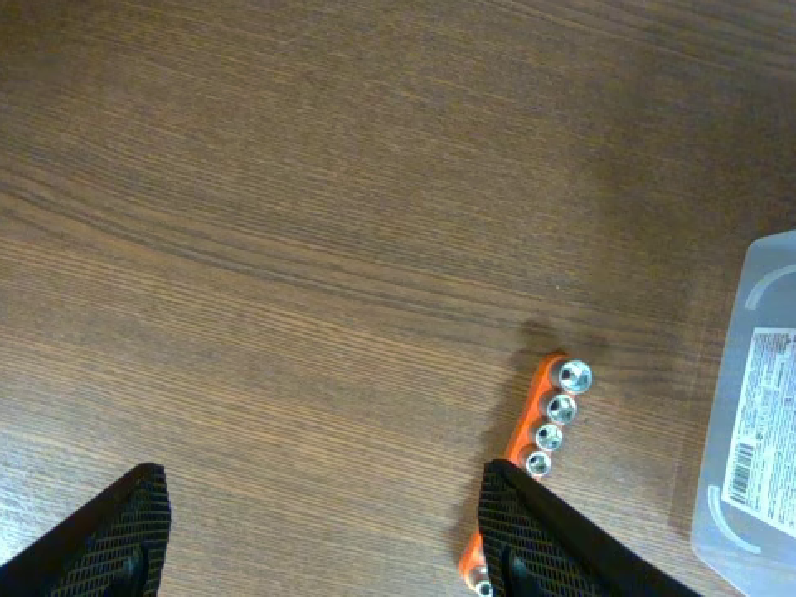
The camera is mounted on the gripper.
Projected onto the approach axis, the distance from the fingertips to the label near (788, 470) comes to 0.078 metres.
The sideways correction needed to align the end effector with the label near (788, 470) is 0.170 metres right.
